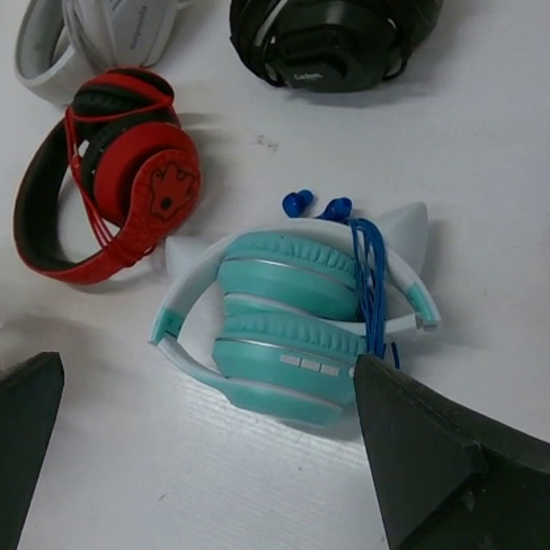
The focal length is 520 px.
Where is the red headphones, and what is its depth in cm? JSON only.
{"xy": [137, 173], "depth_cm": 35.2}
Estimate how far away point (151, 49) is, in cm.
47.3
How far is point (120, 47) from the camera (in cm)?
45.3
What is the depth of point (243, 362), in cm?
27.2
